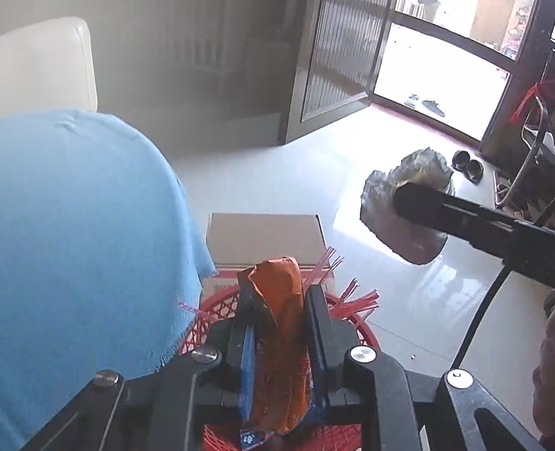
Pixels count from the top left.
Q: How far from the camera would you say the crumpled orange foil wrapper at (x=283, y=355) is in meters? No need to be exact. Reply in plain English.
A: It's 0.1 m away.
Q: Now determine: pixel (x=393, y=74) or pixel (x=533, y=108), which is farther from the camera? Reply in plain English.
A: That would be pixel (x=393, y=74).
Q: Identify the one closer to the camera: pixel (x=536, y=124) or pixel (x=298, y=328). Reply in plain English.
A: The closer one is pixel (x=298, y=328).
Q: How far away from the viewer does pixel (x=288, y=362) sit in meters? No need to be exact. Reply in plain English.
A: I'd say 0.1 m.
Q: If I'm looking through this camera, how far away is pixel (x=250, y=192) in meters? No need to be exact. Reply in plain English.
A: Looks like 1.3 m.
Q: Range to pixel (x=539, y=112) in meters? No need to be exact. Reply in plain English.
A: Pixel (x=539, y=112) sits about 1.2 m away.
